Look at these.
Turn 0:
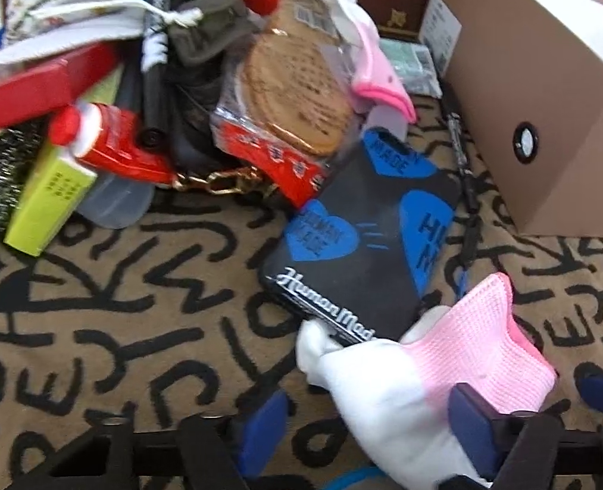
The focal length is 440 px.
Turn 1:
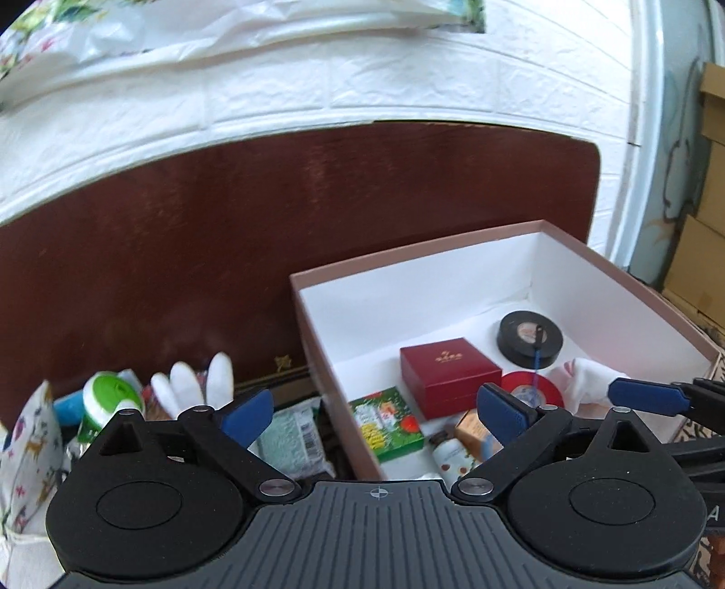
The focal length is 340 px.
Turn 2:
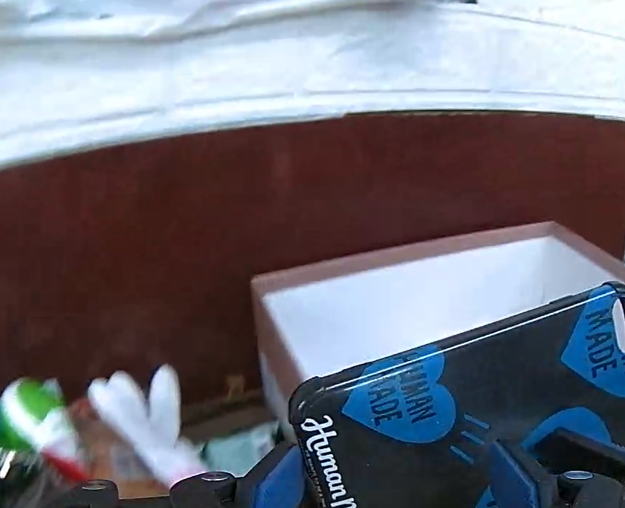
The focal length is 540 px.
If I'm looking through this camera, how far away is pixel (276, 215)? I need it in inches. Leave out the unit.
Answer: 16.5
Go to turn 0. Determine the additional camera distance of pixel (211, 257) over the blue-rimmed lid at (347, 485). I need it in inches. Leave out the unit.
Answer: 2.5
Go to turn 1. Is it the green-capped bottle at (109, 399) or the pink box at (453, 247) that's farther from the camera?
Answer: pink box
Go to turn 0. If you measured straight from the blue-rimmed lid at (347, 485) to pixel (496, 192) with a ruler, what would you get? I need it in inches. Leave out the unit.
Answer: 8.3
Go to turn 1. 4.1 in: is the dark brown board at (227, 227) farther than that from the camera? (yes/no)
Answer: Yes
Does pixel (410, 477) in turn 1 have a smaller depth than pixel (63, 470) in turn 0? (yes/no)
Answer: No
